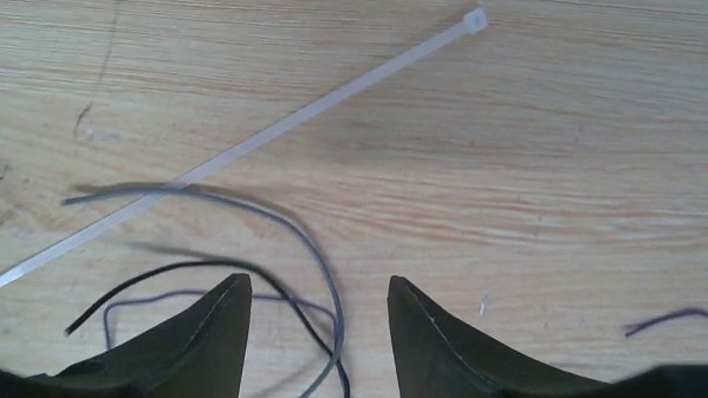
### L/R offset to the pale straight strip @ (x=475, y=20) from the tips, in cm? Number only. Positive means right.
+6.3

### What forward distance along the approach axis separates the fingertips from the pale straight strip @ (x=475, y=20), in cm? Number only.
10.2

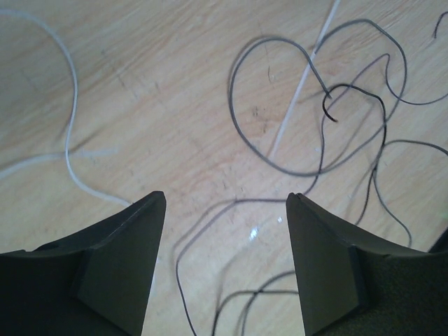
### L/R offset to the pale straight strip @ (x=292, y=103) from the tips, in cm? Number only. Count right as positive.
+8.2

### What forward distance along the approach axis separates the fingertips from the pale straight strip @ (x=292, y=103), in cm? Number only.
16.6

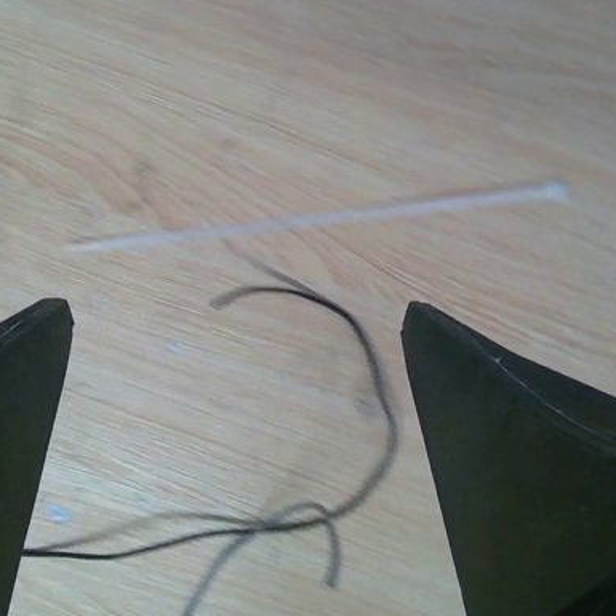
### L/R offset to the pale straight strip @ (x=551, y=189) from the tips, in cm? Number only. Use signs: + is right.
+15.5

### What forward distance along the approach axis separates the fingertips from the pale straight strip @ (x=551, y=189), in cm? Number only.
14.1

